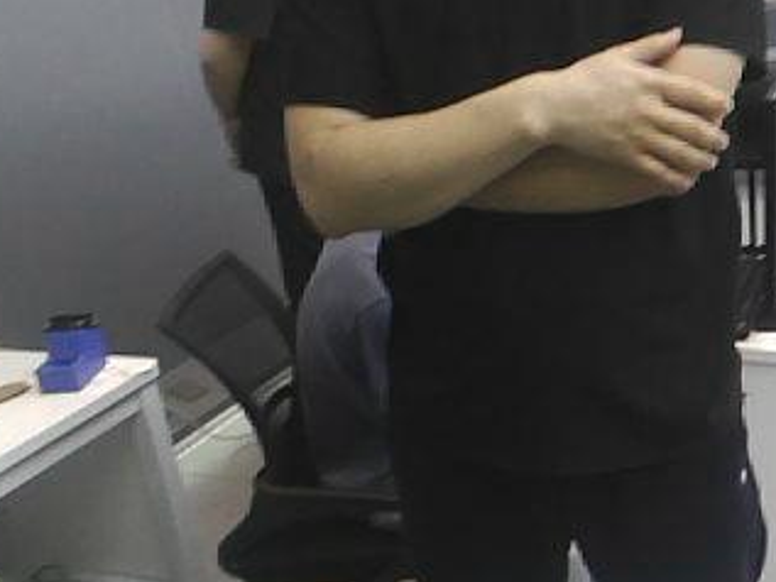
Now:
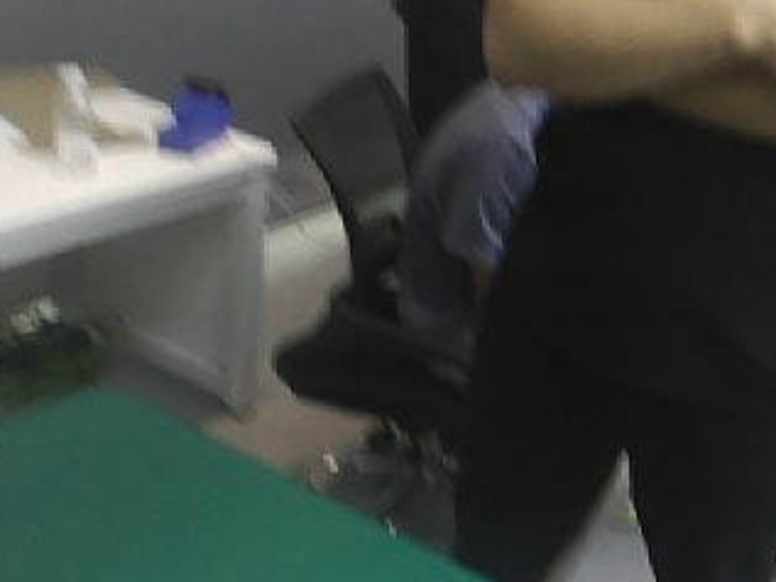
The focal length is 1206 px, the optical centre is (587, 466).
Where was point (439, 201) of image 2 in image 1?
[325, 361]
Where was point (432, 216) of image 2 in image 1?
[321, 376]
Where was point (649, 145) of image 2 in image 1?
[492, 247]
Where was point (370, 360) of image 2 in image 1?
[313, 535]
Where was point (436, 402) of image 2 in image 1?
[386, 554]
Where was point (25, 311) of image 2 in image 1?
out of view
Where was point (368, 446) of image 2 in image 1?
out of view
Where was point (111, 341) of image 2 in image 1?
out of view
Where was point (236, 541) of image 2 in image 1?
out of view
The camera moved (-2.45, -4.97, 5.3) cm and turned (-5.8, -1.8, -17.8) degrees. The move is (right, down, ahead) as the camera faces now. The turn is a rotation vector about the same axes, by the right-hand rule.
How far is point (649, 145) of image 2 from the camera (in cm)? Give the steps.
Same point in image 1: (492, 247)
Lens distortion: small
Without the rotation = (492, 247) rotated by (5.8, 1.8, 17.8) degrees = (620, 107)
Parallax in y = 107 - 145 = -38 px
Pixels from centre = 107 - 466 = -359 px
Depth = (focal length · move down - pixels from centre · move ahead) / parallax = (1206 · (-4.97) - (-359) · 5.3) / (-38) = (-5993.82 - (-1902.7)) / (-38) = -4091.12 / (-38) = 107.7 cm
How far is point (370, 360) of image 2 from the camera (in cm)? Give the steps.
Same point in image 1: (313, 535)
Lens distortion: small
Without the rotation = (313, 535) rotated by (5.8, 1.8, 17.8) degrees = (362, 334)
Parallax in y = 334 - 360 = -26 px
Pixels from centre = 334 - 466 = -132 px
Depth = (focal length · move down - pixels from centre · move ahead) / parallax = (1206 · (-4.97) - (-132) · 5.3) / (-26) = (-5993.82 - (-699.6)) / (-26) = -5294.22 / (-26) = 203.6 cm
